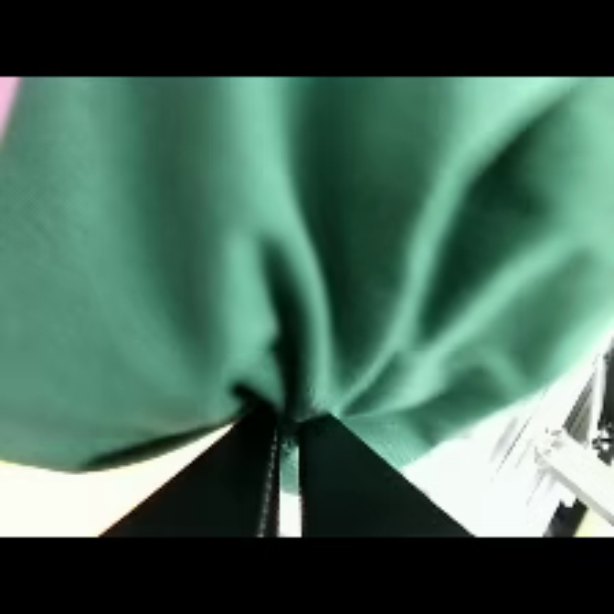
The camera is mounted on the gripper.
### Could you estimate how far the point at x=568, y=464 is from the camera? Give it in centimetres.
51.1 centimetres

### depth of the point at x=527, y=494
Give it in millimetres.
577 millimetres

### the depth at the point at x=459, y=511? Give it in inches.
19.6 inches

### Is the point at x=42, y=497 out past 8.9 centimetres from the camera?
yes

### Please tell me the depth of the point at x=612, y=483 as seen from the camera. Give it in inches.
19.8 inches

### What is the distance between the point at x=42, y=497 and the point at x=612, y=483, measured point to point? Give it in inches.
17.7 inches

